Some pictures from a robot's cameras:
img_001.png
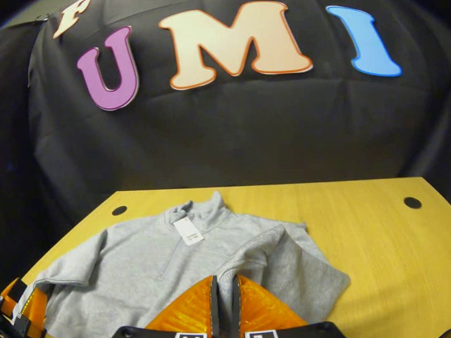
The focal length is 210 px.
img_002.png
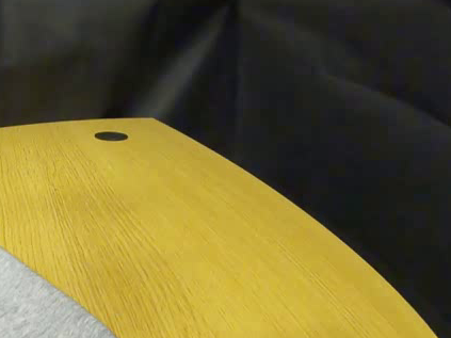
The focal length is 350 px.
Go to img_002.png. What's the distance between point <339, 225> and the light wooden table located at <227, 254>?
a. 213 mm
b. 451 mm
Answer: b.
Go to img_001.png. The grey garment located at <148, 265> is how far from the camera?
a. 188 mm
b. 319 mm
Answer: b.
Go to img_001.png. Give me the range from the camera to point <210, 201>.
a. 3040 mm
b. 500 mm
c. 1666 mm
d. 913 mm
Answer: b.
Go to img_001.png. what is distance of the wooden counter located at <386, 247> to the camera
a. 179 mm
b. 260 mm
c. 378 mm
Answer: b.
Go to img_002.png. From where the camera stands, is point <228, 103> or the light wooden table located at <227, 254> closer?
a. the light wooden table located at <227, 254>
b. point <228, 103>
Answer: a.
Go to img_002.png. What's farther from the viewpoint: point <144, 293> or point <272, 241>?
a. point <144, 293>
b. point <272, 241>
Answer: b.
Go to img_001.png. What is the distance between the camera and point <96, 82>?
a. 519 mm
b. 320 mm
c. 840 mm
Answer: a.
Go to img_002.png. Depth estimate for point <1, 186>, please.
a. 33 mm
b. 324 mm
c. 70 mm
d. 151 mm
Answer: b.
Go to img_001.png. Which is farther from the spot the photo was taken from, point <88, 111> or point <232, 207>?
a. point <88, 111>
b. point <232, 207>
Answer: a.
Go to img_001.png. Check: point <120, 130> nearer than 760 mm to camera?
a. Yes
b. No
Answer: a.
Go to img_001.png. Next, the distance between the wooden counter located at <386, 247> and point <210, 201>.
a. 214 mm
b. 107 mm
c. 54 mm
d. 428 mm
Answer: d.
